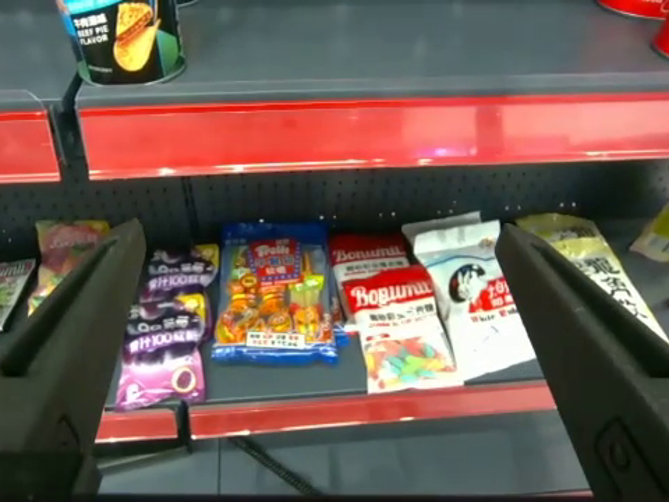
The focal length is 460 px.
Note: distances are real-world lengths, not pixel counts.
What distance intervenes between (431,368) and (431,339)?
0.037m

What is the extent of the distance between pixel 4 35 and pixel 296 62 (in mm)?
206

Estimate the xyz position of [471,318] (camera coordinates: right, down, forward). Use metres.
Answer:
(0.178, 0.090, 0.627)

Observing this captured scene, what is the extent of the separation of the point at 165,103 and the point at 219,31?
3.91 inches

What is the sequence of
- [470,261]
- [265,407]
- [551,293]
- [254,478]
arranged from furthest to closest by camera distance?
[254,478] > [470,261] > [265,407] > [551,293]

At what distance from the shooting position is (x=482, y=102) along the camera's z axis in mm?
280

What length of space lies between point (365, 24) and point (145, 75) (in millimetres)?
170

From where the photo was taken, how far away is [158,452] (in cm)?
82.2

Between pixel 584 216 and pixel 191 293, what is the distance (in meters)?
0.669

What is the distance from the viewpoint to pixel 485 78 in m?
0.281

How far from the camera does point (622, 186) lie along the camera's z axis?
2.604 ft

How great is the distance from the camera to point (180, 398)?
52.9 centimetres

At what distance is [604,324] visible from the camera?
9.8 cm

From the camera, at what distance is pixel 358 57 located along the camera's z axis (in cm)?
29.9

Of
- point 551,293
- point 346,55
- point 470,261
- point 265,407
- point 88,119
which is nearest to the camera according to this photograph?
point 551,293

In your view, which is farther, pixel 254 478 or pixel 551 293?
pixel 254 478

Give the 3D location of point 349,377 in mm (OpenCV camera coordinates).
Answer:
(16, 160, 581)

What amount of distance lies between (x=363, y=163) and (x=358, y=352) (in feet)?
1.234

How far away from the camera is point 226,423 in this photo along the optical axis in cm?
54.3

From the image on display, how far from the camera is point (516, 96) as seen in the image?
0.283m

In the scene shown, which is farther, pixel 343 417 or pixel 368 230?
pixel 368 230

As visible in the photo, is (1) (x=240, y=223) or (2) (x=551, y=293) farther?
(1) (x=240, y=223)

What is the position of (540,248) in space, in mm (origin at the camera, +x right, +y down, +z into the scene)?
(50, 0, 118)
